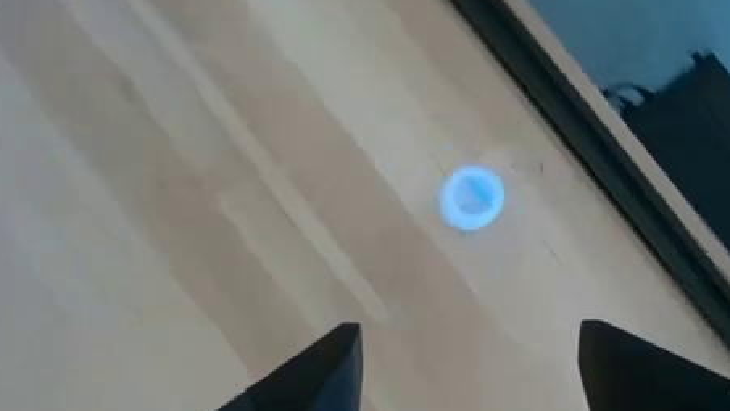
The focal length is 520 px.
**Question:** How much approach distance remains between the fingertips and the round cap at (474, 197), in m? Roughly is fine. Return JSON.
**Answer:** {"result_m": 0.16}

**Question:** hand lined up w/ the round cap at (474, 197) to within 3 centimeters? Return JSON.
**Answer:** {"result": true}

